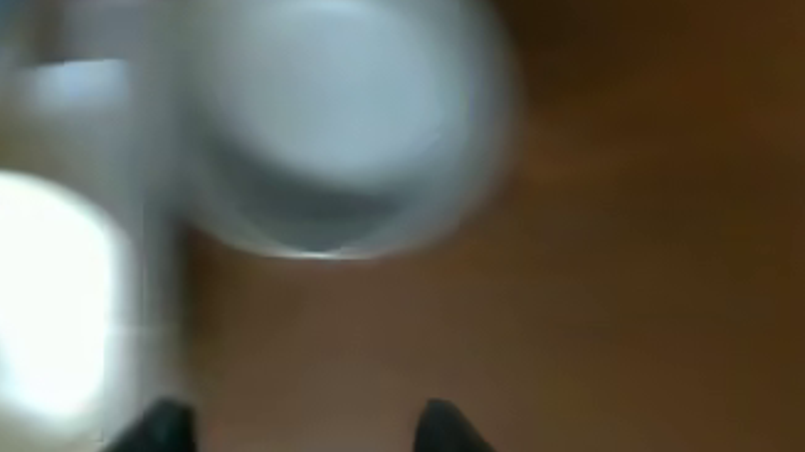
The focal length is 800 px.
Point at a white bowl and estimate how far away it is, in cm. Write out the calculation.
Location: (346, 72)
Opposite edges: (186, 90), (512, 90)
Size in pixels = 512 − 186 = 326 px
Real size ≈ 13.2 cm
Depth = focal length × real size / size in pixels = 800 × 13.2 / 326 = 32.4 cm
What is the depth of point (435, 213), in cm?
31.7
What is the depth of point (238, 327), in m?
0.318
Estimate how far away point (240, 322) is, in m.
0.318
